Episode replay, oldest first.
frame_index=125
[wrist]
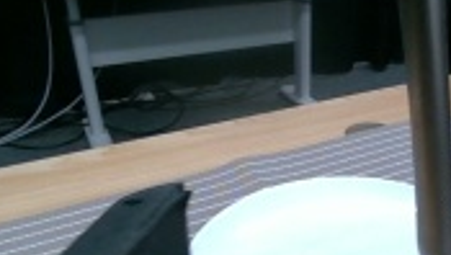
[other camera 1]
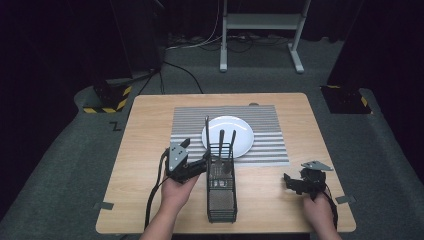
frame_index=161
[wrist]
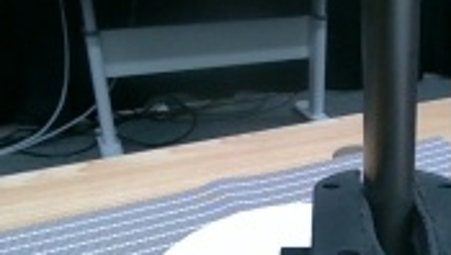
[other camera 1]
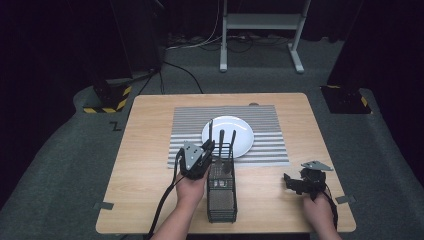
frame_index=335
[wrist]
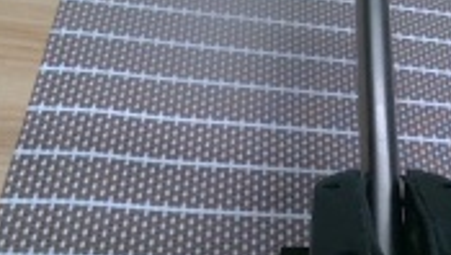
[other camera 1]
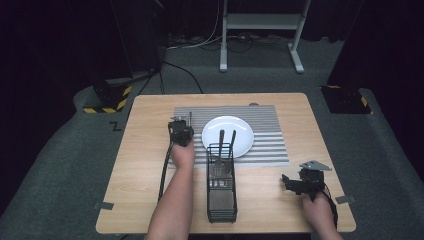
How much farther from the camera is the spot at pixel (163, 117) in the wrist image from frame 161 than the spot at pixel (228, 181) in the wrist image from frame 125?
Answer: 165.7 centimeters
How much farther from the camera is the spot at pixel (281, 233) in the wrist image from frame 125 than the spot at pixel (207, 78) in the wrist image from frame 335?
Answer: 20.8 centimeters
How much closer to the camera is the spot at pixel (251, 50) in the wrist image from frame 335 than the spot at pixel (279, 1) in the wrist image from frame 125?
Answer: 180.4 centimeters
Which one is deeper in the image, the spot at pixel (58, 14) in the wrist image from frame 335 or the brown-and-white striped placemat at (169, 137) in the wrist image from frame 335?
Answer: the spot at pixel (58, 14) in the wrist image from frame 335
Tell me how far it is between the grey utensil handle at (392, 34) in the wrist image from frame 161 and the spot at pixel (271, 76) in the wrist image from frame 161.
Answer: 219.0 centimeters
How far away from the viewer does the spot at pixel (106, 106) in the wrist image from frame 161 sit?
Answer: 180.4 centimeters
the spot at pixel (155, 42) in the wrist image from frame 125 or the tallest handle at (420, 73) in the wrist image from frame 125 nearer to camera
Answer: the tallest handle at (420, 73) in the wrist image from frame 125
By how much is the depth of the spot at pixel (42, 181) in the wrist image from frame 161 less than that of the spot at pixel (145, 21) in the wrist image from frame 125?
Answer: 137.3 centimeters
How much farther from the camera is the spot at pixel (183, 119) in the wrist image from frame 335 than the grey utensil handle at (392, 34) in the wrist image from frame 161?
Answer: 5.7 centimeters
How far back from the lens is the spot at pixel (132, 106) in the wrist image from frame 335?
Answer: 14.6 centimeters
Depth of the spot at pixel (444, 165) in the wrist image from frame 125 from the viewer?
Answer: 11.4 centimeters
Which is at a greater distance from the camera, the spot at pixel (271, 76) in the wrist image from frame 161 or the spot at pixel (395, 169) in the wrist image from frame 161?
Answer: the spot at pixel (271, 76) in the wrist image from frame 161
